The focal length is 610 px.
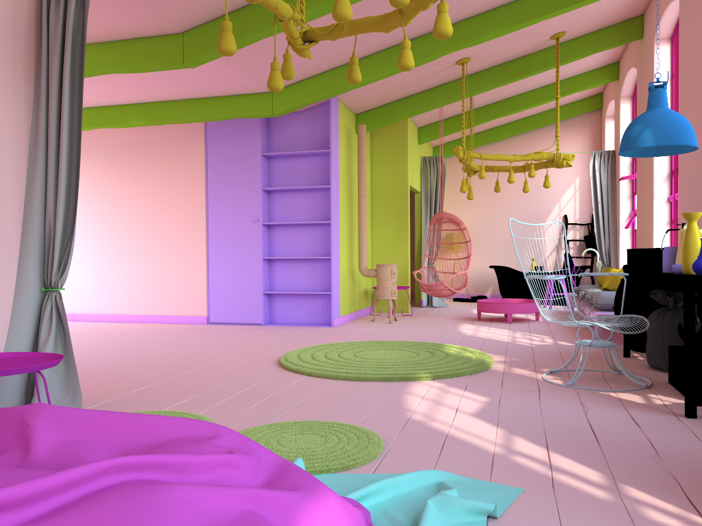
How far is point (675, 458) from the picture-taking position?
2807mm

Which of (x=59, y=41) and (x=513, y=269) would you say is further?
(x=513, y=269)

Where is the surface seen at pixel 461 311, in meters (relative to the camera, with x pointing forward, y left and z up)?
(10.09, -1.83, -0.70)

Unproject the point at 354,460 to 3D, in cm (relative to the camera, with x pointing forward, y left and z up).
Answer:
(274, -1, -86)

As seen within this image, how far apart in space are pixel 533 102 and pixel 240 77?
5733 millimetres

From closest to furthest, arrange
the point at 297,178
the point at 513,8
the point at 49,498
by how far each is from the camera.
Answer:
1. the point at 49,498
2. the point at 513,8
3. the point at 297,178

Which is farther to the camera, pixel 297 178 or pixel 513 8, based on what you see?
pixel 297 178

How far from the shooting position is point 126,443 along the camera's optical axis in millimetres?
1811

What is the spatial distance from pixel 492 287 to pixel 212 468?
11.6 meters

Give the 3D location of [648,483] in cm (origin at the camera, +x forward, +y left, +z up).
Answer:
(250, -122, -88)

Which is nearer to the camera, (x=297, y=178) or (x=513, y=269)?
(x=297, y=178)

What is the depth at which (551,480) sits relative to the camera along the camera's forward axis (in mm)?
2551

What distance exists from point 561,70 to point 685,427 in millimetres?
7713

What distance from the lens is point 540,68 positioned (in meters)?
8.42

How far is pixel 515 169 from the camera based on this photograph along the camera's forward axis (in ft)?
29.1

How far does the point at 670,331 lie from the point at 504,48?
15.4 feet

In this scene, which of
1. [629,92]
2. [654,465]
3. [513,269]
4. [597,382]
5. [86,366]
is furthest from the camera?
[513,269]

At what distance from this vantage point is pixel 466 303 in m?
12.0

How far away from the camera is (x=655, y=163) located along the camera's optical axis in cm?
752

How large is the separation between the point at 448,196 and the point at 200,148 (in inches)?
242

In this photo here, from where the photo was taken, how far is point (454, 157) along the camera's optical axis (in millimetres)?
12941

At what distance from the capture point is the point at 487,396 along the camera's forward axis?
4.07 meters

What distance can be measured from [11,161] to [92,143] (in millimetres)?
5801
